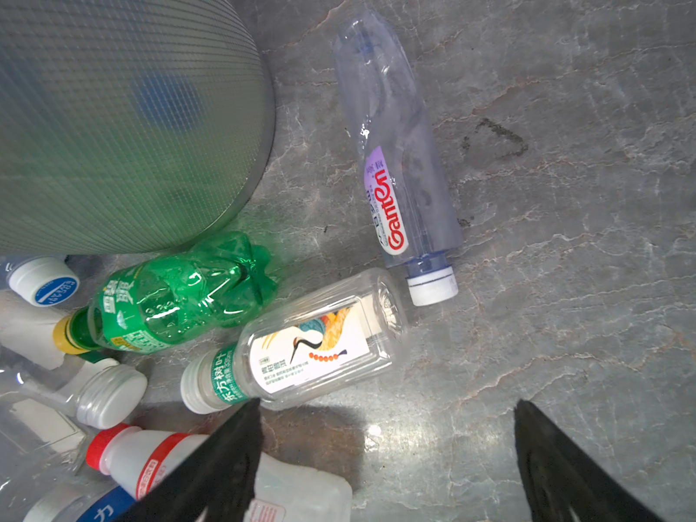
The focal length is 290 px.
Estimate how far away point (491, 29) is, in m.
0.232
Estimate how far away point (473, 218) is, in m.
0.228
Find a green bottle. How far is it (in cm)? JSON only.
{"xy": [177, 296], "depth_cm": 18.9}
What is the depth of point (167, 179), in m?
0.175
